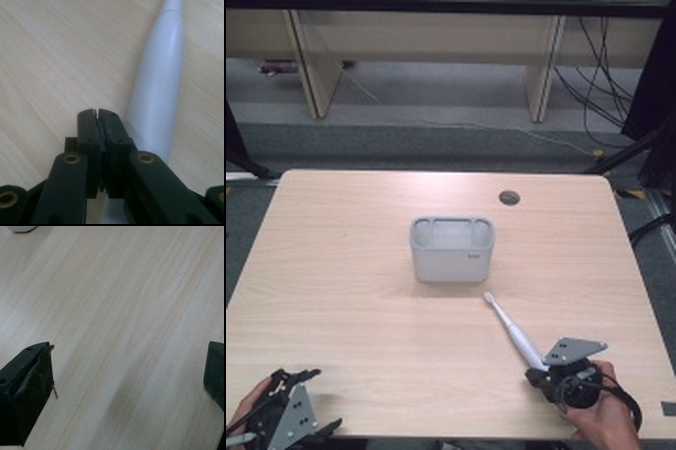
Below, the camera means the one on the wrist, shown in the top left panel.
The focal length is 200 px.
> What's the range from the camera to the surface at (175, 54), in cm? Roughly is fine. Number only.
14
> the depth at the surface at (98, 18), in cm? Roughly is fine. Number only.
16
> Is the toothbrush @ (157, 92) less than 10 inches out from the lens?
Yes.
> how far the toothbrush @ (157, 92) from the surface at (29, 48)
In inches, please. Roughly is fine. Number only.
4
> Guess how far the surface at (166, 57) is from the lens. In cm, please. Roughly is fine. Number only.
14
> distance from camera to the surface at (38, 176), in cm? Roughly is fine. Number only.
11
